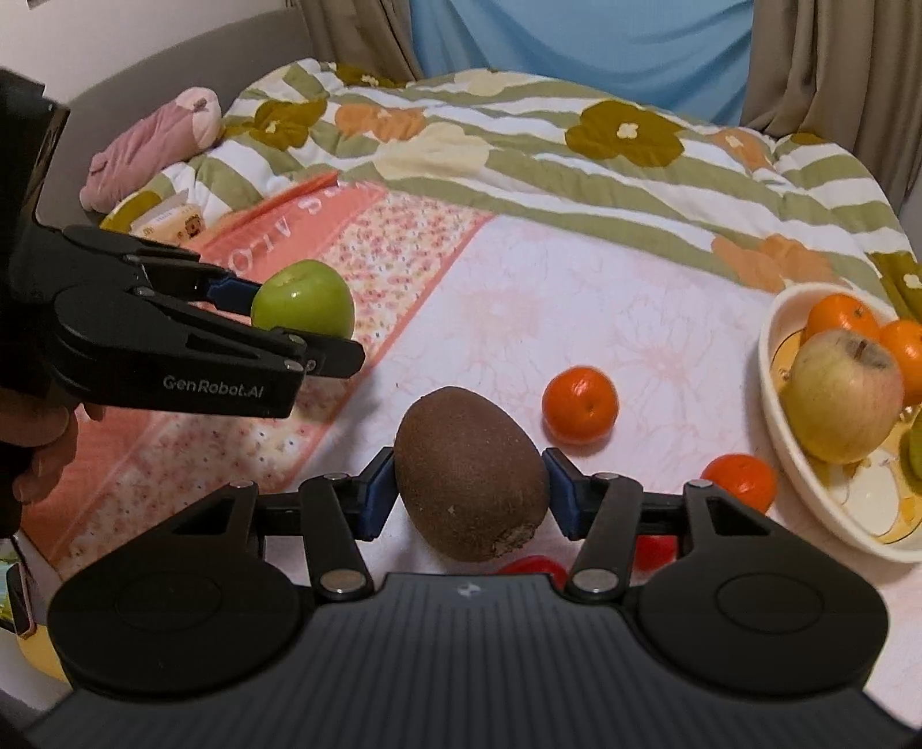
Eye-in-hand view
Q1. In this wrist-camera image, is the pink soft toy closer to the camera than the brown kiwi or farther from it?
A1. Farther

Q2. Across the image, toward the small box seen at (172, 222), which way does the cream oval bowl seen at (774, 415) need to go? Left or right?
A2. Left

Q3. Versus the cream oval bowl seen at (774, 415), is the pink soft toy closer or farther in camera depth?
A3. Farther

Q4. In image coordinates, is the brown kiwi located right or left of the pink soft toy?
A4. Right

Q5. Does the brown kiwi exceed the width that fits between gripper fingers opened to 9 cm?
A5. Nope

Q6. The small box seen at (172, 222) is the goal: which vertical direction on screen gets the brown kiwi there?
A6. Up

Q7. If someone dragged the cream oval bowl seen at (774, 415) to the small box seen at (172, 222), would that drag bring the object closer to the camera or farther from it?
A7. Farther

